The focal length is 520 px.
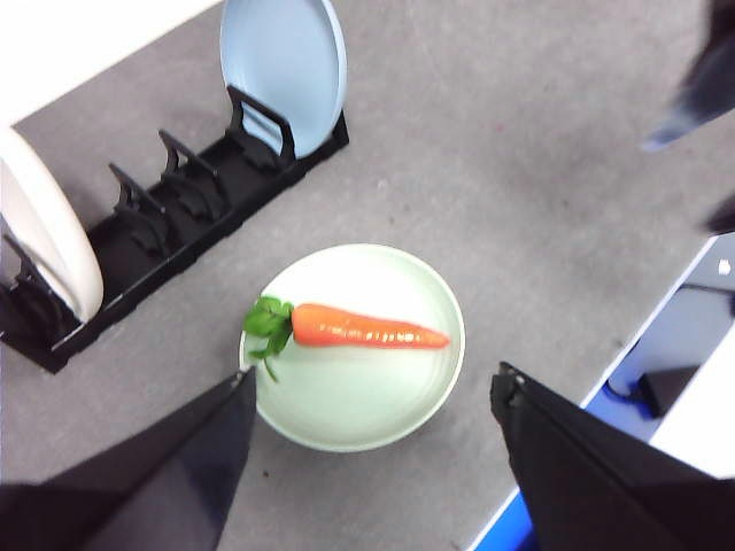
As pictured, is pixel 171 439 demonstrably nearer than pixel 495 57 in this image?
Yes

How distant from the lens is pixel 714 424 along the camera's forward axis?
40.7 centimetres

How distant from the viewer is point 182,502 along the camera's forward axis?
91mm

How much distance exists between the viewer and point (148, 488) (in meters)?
0.081

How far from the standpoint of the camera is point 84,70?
2.513ft

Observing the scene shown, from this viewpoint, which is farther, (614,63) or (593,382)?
(614,63)

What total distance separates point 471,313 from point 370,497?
0.610 ft

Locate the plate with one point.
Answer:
(356, 404)

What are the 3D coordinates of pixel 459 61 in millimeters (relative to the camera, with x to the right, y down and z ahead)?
(111, -285, 693)

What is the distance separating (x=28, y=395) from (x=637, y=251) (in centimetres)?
59.8

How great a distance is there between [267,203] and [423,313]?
23.2 cm

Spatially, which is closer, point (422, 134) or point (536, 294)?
point (536, 294)

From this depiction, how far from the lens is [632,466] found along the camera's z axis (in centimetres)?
8.2

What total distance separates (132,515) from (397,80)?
2.223 ft

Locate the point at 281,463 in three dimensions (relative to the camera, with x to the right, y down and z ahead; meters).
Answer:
(-0.078, 0.156, 0.436)

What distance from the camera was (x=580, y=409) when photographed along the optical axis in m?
0.104

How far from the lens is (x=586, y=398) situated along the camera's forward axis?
43.9 cm

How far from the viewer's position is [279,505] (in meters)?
0.419

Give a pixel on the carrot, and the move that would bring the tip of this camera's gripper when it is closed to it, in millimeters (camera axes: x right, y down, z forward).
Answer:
(369,330), offset (-6, 22, 340)
